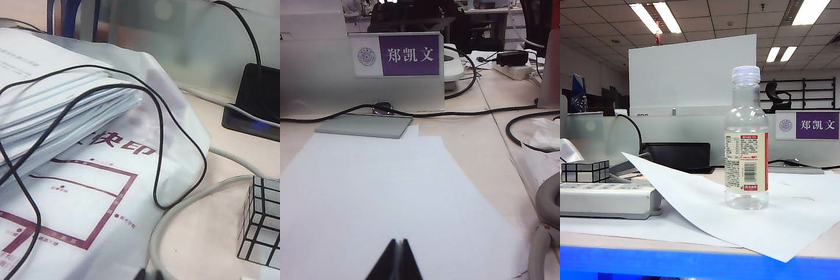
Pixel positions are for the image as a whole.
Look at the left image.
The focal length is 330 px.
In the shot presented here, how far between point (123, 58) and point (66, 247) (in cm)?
31.7

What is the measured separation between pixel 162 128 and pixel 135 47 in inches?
14.87

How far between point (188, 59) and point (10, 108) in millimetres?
414

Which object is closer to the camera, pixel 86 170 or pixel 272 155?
pixel 86 170

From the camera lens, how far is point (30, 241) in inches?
10.30

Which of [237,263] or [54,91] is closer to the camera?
[237,263]

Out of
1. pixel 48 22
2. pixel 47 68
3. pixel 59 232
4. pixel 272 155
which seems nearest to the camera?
pixel 59 232

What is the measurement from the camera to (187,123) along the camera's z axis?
421mm

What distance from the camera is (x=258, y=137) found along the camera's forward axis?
526mm

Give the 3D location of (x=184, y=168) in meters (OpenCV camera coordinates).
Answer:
(0.049, 0.032, 0.366)

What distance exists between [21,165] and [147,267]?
14.0 cm

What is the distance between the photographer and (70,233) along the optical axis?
272 mm

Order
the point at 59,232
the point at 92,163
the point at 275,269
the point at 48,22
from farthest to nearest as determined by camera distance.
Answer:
1. the point at 48,22
2. the point at 92,163
3. the point at 275,269
4. the point at 59,232

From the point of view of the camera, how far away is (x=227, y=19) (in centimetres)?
59.5

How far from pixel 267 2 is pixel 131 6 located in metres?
0.329

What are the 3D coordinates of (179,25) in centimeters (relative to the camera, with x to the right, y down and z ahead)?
(7.5, -21.5, 62.8)

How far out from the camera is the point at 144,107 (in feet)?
1.534

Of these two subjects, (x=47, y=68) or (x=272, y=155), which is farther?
(x=272, y=155)

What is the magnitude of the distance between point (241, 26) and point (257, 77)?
95 mm

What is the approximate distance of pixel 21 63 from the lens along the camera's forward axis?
422mm

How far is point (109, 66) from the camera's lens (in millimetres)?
453

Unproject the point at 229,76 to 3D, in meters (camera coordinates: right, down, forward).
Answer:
(0.175, -0.125, 0.643)

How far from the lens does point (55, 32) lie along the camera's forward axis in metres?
0.561
